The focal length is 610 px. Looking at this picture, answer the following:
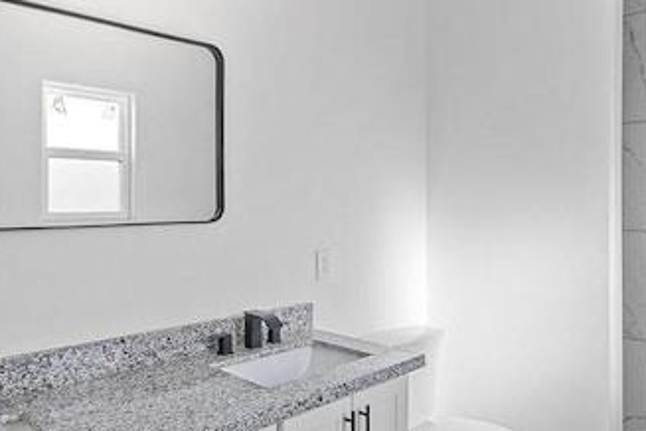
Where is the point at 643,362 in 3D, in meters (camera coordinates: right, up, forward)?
(1.62, -0.74, 3.03)

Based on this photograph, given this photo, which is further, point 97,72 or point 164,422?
point 97,72

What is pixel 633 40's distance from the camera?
3.02 meters

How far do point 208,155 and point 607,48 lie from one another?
1509 millimetres

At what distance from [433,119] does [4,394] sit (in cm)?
201

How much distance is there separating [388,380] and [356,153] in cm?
102

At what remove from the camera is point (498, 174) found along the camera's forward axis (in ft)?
8.41

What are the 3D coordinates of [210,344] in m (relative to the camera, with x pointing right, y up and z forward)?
(-0.36, -0.41, 1.98)

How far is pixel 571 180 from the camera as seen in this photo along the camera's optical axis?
7.66ft

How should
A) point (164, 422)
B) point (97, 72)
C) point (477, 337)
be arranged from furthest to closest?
point (477, 337)
point (97, 72)
point (164, 422)

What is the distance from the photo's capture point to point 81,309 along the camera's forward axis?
1.72 m

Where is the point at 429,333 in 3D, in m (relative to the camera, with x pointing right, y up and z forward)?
(0.46, -0.50, 2.59)

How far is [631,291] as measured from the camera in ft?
10.0

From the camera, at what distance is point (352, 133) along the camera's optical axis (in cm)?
248

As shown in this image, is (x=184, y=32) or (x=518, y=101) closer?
(x=184, y=32)

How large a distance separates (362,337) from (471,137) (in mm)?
988

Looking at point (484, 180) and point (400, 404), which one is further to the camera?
point (484, 180)

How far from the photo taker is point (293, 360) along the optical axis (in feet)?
6.78

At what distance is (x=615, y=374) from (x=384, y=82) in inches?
58.5

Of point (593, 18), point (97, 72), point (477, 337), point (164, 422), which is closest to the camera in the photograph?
point (164, 422)

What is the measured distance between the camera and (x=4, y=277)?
1581 mm

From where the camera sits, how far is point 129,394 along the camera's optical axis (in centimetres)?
158

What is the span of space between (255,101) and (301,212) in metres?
0.45
